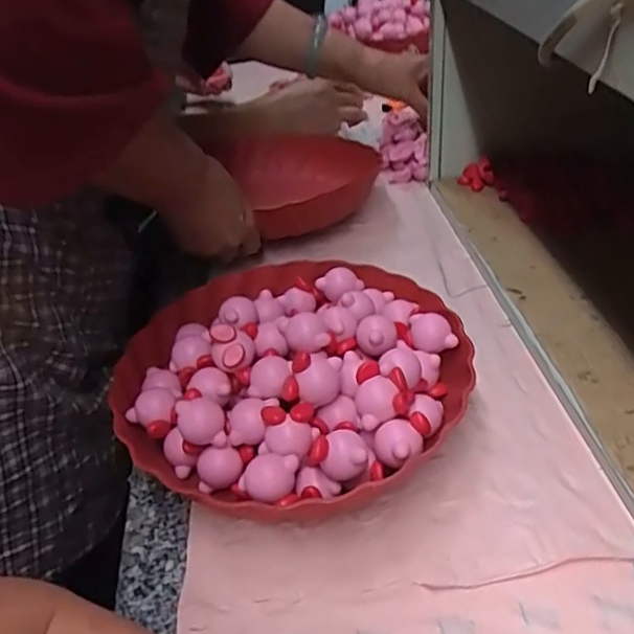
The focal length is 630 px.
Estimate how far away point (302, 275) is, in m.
0.41
